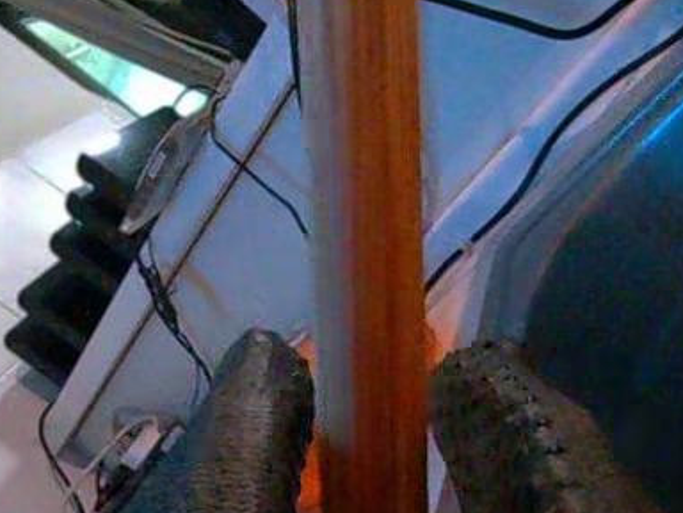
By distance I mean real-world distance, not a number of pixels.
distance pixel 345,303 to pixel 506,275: 39.9 centimeters.
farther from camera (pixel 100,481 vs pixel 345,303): Pixel 100,481.
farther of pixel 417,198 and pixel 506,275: Pixel 506,275.
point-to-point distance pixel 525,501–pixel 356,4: 6.0 centimeters.
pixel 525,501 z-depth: 7.0 centimeters.
